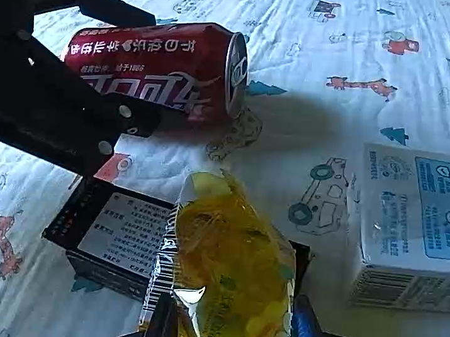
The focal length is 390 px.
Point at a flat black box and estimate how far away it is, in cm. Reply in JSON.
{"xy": [118, 240], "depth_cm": 17.3}
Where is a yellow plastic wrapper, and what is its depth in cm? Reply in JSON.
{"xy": [231, 315], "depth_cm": 10.9}
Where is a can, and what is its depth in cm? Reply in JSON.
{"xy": [168, 70], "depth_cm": 19.6}
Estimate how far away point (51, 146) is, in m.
0.142
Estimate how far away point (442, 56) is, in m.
0.284
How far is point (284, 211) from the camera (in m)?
0.198
